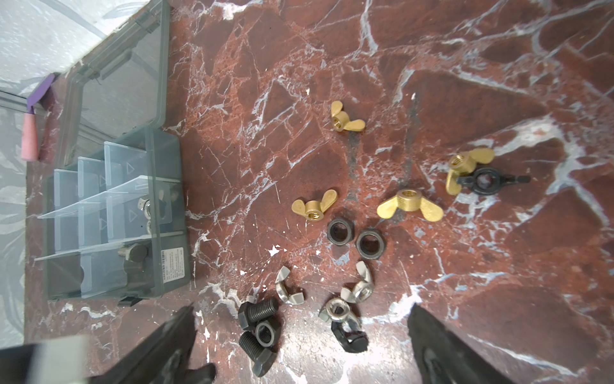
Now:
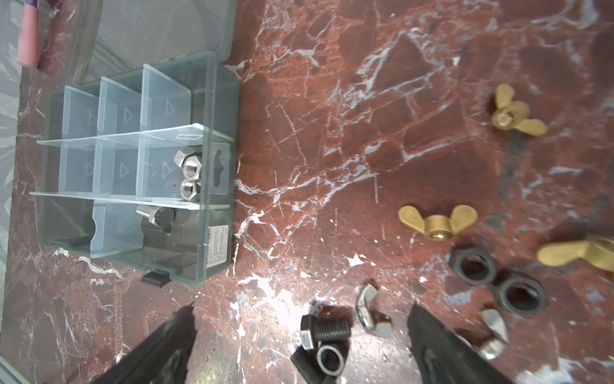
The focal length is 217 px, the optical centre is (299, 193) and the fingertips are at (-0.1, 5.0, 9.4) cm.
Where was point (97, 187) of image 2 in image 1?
[82, 241]
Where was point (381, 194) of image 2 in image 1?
[281, 196]
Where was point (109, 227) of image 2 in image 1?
[96, 271]
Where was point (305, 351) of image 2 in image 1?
[249, 334]
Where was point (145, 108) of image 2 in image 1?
[109, 173]
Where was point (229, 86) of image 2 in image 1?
[171, 142]
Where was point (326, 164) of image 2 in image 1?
[243, 183]
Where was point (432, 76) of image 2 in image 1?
[296, 105]
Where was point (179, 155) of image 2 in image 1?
[140, 202]
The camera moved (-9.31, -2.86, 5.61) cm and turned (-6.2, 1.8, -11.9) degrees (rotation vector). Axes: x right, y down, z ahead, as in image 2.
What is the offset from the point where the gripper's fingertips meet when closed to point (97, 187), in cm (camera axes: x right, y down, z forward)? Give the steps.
Same point in image 1: (82, 241)
Lens distortion: small
With the camera's turn undone = (82, 241) rotated by (6.2, -1.8, 11.9) degrees = (67, 171)
Shift in x = 67 - 97 = -30 px
Pixels from centre = 67 - 299 = -232 px
Depth = (focal length * move right - pixels from centre * move ahead) / shift = (217 * (-9.31) - (-232) * 5.61) / (-30) = (-2020.27 - (-1301.52)) / (-30) = -718.75 / (-30) = 24.0 cm
Right of the camera = (x - centre x) * depth / focal length = (97 - 299) * 24.0 / 217 = -22.3 cm
Down from the camera = (y - centre y) * depth / focal length = (187 - 193) * 24.0 / 217 = -0.7 cm
Offset = (right, down, depth) - fingertips = (-22.3, -0.7, 24.0) - (-0.1, 5.0, 9.4) = (-22.2, -5.7, 14.6) cm
If I closed now, would that point be between the fingertips? no
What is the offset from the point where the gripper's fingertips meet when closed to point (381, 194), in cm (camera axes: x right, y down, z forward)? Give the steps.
Same point in image 1: (281, 196)
Lens distortion: small
With the camera's turn undone = (281, 196) rotated by (6.2, -1.8, 11.9) degrees = (276, 168)
Shift in x = 276 - 381 = -105 px
Pixels from centre = 276 - 299 = -23 px
Depth = (focal length * move right - pixels from centre * move ahead) / shift = (217 * (-9.31) - (-23) * 5.61) / (-105) = (-2020.27 - (-129.03)) / (-105) = -1891.24 / (-105) = 18.0 cm
Right of the camera = (x - centre x) * depth / focal length = (381 - 299) * 18.0 / 217 = 6.8 cm
Down from the camera = (y - centre y) * depth / focal length = (194 - 193) * 18.0 / 217 = 0.1 cm
Offset = (right, down, depth) - fingertips = (6.8, 0.1, 18.0) - (-0.1, 5.0, 9.4) = (6.9, -4.9, 8.6) cm
If I closed now, would that point be between the fingertips? no
